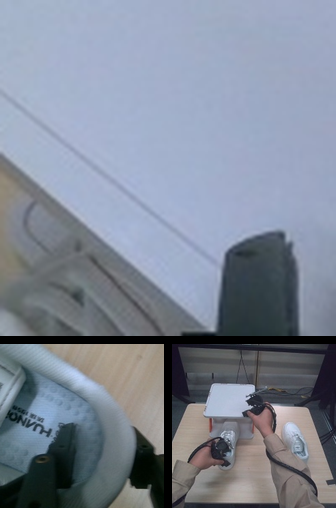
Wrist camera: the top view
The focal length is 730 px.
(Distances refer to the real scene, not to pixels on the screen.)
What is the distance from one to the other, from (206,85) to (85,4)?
0.042m

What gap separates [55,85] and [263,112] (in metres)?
0.044

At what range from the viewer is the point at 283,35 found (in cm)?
15.3

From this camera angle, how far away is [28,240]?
33.0 cm

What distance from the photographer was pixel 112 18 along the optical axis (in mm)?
168

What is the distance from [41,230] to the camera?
0.333 meters

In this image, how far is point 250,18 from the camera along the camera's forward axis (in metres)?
0.159

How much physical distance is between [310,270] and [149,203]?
3.1 cm

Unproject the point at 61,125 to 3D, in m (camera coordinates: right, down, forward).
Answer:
(-0.019, -0.007, 0.143)

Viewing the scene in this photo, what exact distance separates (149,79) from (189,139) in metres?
0.022

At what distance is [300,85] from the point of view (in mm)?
140

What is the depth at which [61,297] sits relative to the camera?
1.015 ft

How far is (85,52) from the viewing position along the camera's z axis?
0.528 feet

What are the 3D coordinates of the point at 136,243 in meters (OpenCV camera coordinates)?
(-0.005, 0.012, 0.114)

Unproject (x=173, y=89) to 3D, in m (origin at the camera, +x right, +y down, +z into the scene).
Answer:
(0.001, -0.015, 0.146)

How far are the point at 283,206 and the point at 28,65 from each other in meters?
0.070

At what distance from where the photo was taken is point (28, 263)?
0.328m
